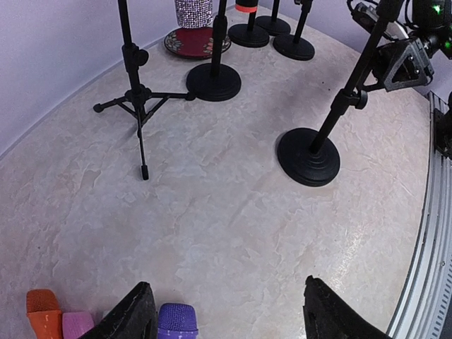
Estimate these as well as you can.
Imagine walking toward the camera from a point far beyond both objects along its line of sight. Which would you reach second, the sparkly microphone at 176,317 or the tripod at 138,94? the sparkly microphone
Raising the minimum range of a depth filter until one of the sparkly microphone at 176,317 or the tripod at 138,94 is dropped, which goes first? the sparkly microphone
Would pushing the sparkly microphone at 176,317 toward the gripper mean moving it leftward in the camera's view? no
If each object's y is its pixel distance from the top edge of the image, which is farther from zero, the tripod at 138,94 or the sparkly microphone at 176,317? the sparkly microphone
